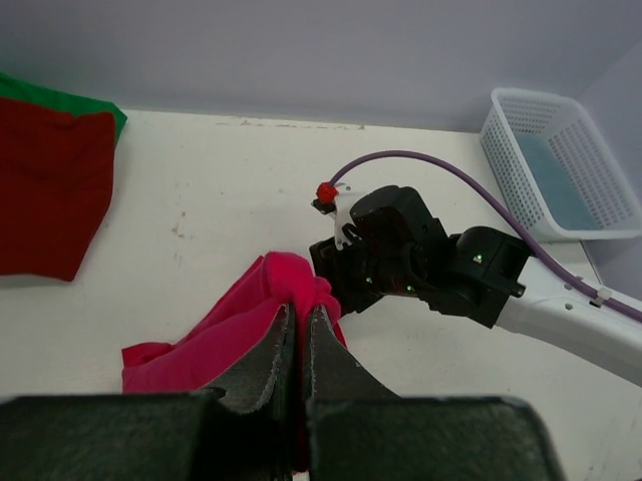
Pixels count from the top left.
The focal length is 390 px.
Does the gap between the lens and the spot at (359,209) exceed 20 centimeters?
Yes.
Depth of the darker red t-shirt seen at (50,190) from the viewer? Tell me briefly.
50.9 centimeters.
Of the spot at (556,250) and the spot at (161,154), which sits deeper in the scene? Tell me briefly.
The more distant is the spot at (556,250).
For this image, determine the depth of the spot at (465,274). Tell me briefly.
Its depth is about 34.3 centimeters.
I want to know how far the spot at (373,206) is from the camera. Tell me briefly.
38.0 centimeters or so.
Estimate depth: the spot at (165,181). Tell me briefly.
It's roughly 61.3 centimeters from the lens.
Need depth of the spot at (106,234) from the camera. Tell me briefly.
I'd estimate 55.1 centimeters.
